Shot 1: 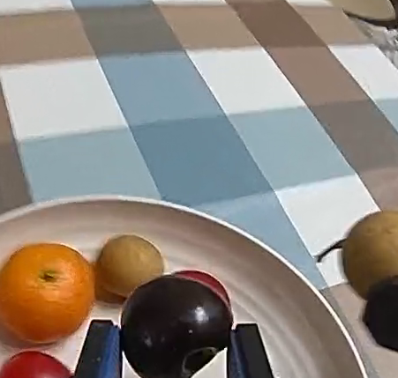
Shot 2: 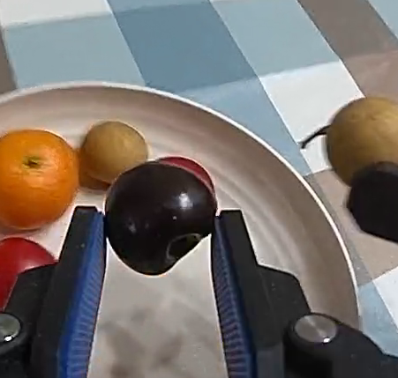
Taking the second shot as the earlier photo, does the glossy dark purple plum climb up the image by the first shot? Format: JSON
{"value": "no"}

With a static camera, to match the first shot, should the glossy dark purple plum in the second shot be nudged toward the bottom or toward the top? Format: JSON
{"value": "toward the bottom"}

